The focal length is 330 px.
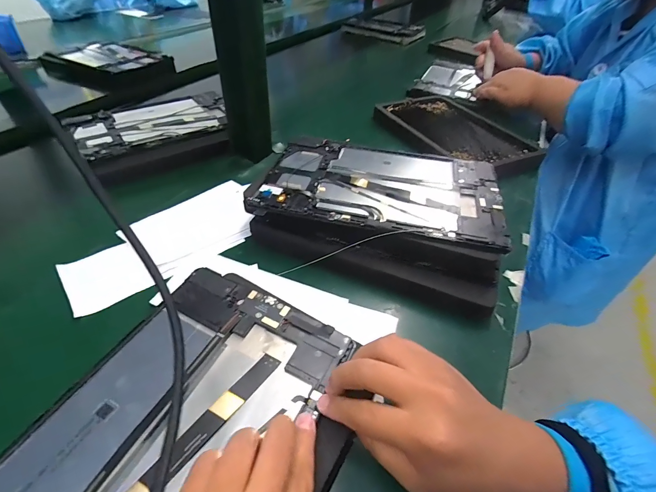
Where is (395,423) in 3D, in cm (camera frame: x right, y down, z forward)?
(3.5, 9.2, 16.9)

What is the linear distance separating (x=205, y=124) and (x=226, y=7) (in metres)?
0.202

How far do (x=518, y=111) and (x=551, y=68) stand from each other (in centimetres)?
17.3

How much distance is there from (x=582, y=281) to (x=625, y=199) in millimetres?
175

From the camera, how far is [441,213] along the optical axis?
1.004ft

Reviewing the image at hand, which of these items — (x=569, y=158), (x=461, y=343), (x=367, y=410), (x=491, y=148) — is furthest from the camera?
(x=569, y=158)

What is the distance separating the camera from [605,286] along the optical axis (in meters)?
0.676

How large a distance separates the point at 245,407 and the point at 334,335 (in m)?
0.077

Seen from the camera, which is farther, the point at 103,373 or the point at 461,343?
the point at 461,343

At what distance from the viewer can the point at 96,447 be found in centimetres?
18.8

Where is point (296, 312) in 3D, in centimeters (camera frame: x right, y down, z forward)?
(-2.5, 5.3, 26.0)

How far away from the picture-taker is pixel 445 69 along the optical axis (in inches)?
28.97

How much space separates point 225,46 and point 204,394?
350 millimetres

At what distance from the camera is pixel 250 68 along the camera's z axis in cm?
37.5

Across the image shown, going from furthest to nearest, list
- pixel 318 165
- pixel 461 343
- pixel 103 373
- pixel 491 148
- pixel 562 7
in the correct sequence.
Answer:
pixel 562 7 → pixel 491 148 → pixel 318 165 → pixel 461 343 → pixel 103 373

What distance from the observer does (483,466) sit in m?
0.170

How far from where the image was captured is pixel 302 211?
306 mm

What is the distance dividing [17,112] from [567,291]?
126.5 centimetres

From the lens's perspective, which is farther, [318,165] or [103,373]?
[318,165]

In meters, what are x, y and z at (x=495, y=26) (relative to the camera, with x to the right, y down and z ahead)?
(0.707, -0.930, 1.382)

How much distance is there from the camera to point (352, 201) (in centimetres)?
32.3

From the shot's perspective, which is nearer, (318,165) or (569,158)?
(318,165)

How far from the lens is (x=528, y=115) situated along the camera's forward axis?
571 millimetres
